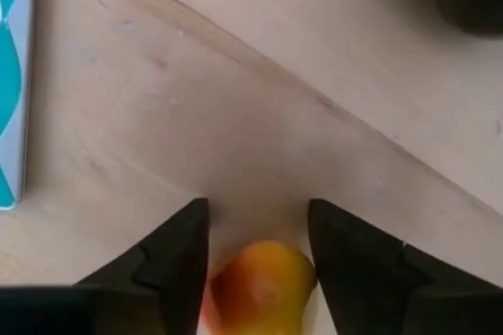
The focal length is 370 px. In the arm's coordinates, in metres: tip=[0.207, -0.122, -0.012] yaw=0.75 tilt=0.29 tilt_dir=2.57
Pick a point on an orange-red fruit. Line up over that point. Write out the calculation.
Orange-red fruit: pixel (258, 309)
Going straight down, the gripper lands at: (261, 218)
Offset right in the picture ≈ -0.001 m
Offset up in the picture ≈ -0.019 m
Picture right, in the arm's axes = (cos(yaw), sin(yaw)) = (cos(0.75), sin(0.75)) = (0.732, 0.682)
Picture up, in the arm's axes = (-sin(yaw), cos(yaw)) = (-0.682, 0.732)
Move = offset right × picture right + offset up × picture up = -0.001 × (0.732, 0.682) + (-0.019) × (-0.682, 0.732) = (0.012, -0.015) m
Target = tip + move = (0.207, -0.122) + (0.012, -0.015) = (0.219, -0.137) m
Distance to move = √(0.012² + (-0.015)²) = 0.019 m
Already lined up (within 0.02 m)? 0.019 < 0.02, so yes
